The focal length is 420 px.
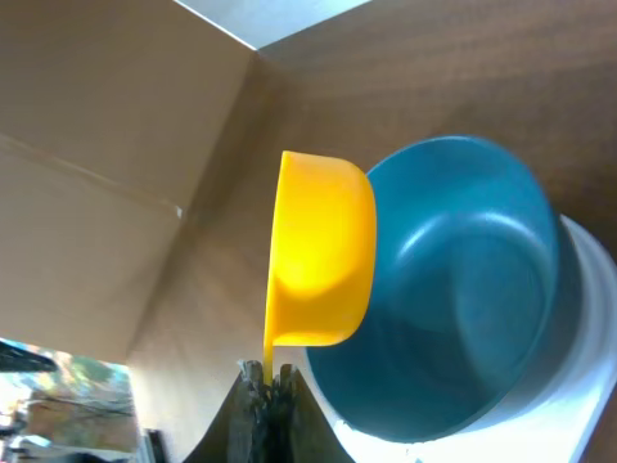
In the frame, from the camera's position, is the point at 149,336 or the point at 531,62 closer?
the point at 531,62

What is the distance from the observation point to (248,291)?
1.928ft

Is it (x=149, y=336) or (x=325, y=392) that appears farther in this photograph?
(x=149, y=336)

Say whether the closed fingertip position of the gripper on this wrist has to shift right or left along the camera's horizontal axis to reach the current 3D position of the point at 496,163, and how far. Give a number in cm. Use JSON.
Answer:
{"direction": "right", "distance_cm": 10.4}

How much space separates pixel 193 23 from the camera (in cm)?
90.1

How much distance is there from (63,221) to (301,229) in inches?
36.12

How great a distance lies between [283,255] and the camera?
3.91 inches

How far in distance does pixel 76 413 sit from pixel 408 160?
7.455 ft

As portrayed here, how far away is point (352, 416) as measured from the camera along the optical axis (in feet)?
0.759

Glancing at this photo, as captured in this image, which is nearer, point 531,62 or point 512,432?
point 512,432

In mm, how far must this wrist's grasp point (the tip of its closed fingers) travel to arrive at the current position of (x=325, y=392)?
168

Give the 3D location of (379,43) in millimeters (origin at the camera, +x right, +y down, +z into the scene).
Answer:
(90, -241, 541)

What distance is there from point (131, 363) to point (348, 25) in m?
0.817

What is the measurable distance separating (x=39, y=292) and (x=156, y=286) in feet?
0.811

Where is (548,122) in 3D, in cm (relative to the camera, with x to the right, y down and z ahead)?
(17.3, -7.9, 31.5)

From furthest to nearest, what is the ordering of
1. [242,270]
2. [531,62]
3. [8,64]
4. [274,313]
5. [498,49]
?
[8,64]
[242,270]
[498,49]
[531,62]
[274,313]

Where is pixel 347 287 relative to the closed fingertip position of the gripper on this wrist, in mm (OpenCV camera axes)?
(17, -21, 8)

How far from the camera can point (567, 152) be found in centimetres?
29.6

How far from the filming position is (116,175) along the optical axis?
2.905 feet

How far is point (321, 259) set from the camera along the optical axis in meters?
0.101

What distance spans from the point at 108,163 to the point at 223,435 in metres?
0.933

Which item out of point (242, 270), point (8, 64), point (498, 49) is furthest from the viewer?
point (8, 64)

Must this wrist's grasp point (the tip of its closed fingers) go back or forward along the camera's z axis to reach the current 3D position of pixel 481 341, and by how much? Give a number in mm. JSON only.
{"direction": "forward", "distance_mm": 161}

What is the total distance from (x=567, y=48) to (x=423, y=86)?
0.139 metres

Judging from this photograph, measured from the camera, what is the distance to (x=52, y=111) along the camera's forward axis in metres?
0.804

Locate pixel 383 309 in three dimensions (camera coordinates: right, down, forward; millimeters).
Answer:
(54, 57, 311)

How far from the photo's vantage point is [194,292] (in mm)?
750
